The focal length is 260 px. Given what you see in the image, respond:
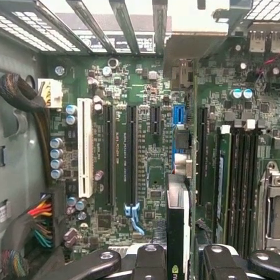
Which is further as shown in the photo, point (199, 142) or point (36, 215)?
point (199, 142)

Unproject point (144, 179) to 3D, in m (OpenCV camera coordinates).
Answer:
(0.005, 0.036, 0.241)

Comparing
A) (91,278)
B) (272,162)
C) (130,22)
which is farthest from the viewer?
(272,162)

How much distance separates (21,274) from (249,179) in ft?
0.639

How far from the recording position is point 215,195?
23.5 cm

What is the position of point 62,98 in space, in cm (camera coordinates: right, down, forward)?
(-6.8, -3.6, 24.0)

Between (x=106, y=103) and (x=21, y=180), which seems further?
(x=106, y=103)

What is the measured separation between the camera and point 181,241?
115mm

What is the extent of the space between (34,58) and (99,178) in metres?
0.115

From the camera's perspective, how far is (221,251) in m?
0.103

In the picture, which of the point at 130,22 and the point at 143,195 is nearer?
the point at 130,22

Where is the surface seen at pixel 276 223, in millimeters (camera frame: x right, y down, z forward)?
(128, 79, 232)

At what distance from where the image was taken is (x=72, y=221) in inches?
9.83

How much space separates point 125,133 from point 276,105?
14.0cm

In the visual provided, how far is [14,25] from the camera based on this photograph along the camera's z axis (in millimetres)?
165

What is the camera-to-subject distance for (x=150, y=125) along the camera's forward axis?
0.231 metres

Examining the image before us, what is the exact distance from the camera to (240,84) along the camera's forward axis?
0.227m

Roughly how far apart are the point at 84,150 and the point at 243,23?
0.536ft

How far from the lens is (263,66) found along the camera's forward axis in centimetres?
22.0

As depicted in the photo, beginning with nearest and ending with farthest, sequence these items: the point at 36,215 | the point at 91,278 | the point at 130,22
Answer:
the point at 91,278 < the point at 130,22 < the point at 36,215

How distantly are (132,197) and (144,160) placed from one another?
3.6cm

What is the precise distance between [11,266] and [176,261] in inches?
4.99

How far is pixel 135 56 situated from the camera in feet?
0.759
